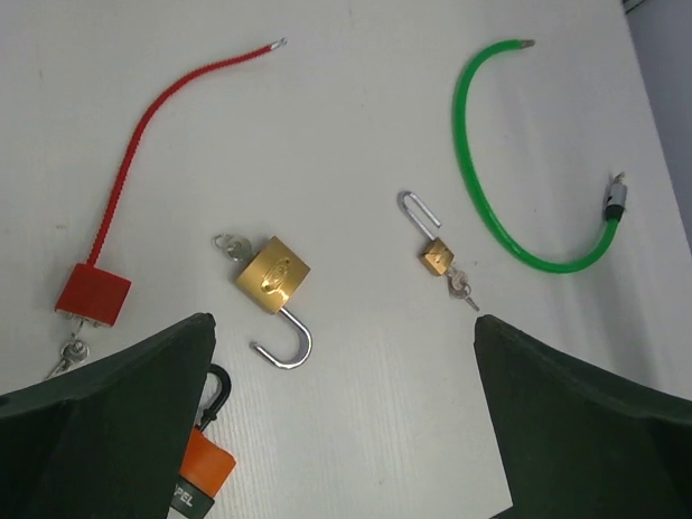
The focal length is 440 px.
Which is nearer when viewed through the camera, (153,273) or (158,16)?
(153,273)

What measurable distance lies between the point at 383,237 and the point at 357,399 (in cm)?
14.6

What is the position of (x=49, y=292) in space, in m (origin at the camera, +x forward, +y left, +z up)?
(0.271, 0.185, -0.021)

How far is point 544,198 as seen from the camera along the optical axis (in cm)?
53.2

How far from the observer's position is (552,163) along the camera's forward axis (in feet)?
1.82

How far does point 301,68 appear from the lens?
1.314 ft

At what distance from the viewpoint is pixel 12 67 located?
290 millimetres

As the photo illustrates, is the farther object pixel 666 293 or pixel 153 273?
pixel 666 293

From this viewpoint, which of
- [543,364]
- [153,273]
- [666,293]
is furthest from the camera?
[666,293]

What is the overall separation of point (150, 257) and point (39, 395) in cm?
23.9

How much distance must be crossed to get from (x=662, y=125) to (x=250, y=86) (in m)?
0.76

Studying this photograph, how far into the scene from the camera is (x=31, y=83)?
0.29 metres

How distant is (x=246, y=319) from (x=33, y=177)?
16.7 centimetres

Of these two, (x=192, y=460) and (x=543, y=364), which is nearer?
(x=543, y=364)

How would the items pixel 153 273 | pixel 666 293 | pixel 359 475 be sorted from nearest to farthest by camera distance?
1. pixel 153 273
2. pixel 359 475
3. pixel 666 293

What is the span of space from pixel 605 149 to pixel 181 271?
0.61 m

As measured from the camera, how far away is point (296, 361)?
337mm

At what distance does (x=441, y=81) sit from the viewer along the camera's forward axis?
1.603 ft

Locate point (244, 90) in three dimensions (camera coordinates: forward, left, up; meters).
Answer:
(0.368, 0.085, 0.142)

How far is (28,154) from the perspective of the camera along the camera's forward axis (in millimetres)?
283

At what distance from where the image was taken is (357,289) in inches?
14.86

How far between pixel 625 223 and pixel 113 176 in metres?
0.64

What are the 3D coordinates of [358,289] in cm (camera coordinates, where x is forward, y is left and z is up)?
(37.8, -1.1, -2.6)
